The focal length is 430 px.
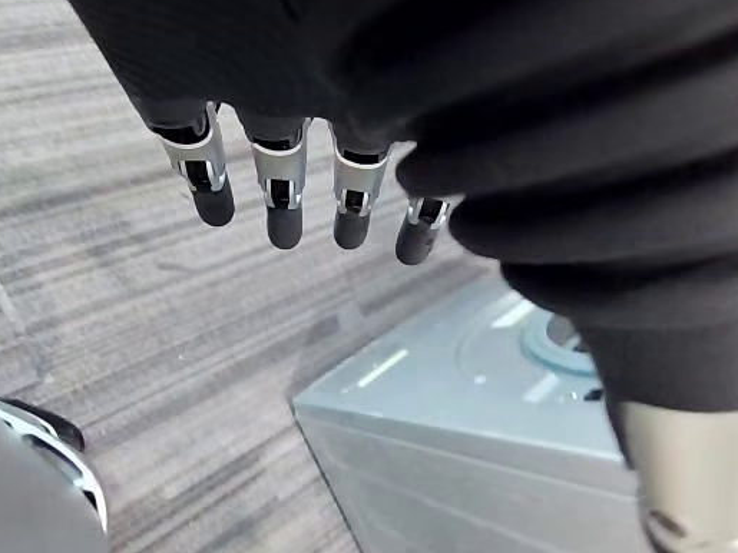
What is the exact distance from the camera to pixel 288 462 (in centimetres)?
65.2

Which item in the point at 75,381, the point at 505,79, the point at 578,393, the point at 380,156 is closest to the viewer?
the point at 505,79

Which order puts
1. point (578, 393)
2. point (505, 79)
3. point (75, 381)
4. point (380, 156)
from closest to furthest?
1. point (505, 79)
2. point (380, 156)
3. point (578, 393)
4. point (75, 381)

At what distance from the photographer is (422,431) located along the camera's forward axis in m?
0.418

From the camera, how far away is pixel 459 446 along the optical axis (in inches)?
15.13

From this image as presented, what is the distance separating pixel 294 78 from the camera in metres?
0.064

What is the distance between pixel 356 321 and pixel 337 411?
239 mm

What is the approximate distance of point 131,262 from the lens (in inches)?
22.68

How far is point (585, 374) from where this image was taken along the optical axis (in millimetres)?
352

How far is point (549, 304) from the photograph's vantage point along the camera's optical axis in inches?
2.38

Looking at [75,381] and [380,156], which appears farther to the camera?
[75,381]

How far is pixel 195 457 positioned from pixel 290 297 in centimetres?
27.2

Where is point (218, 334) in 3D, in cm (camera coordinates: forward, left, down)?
(62.4, 22.1, 8.6)

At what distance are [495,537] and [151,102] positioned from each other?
1.533 feet

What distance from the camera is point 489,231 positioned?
0.200ft

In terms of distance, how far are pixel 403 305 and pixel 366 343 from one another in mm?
113

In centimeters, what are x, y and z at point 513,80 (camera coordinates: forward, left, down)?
(4.8, -1.6, -2.1)

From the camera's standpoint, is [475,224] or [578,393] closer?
[475,224]

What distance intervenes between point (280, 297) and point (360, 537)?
425 millimetres

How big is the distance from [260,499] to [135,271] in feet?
1.222

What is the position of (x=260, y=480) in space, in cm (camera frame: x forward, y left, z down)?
(62.3, 16.5, 30.8)

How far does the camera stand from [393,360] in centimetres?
59.7

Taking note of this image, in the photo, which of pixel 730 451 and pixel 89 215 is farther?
pixel 89 215
